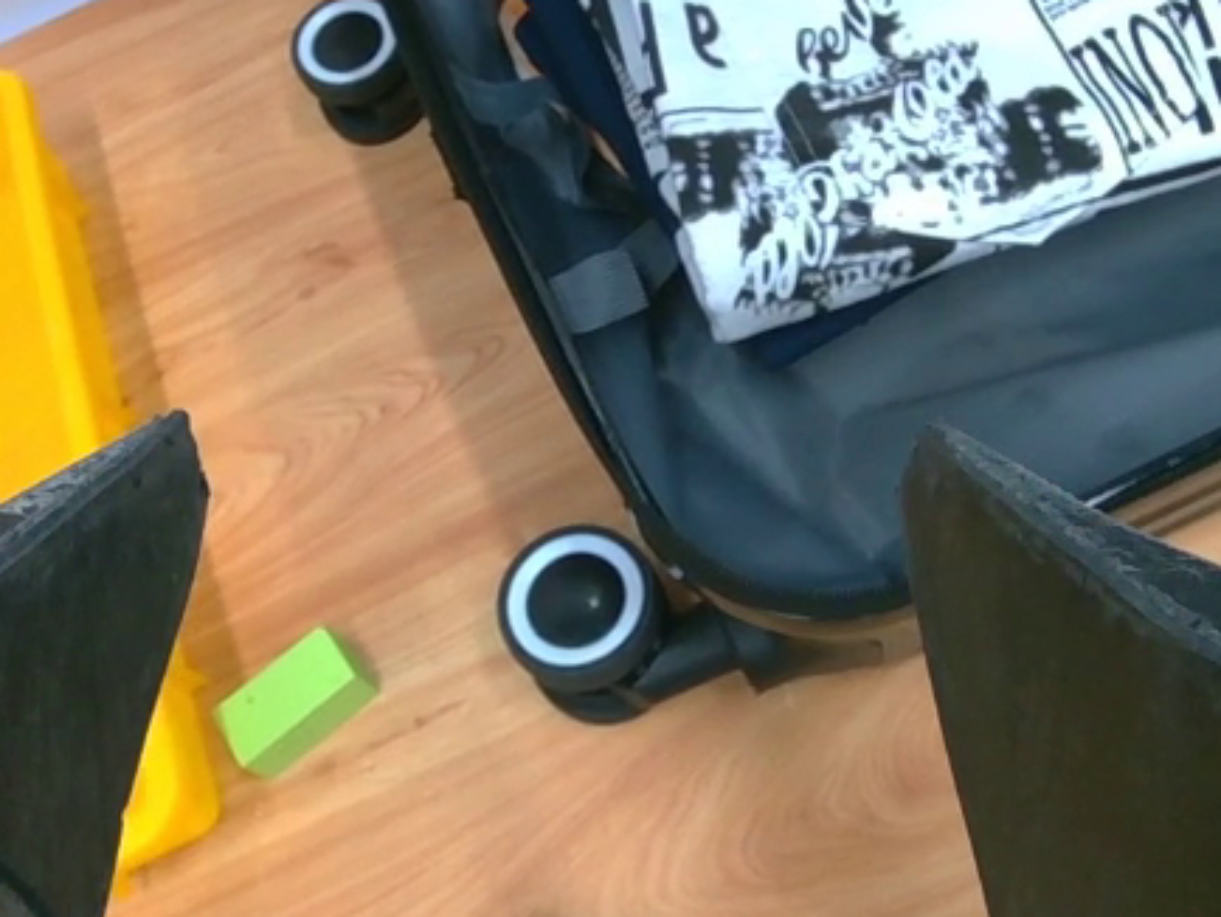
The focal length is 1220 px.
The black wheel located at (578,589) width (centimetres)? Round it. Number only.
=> 5
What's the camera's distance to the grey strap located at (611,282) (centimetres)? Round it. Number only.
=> 39
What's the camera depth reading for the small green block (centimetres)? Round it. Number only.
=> 42
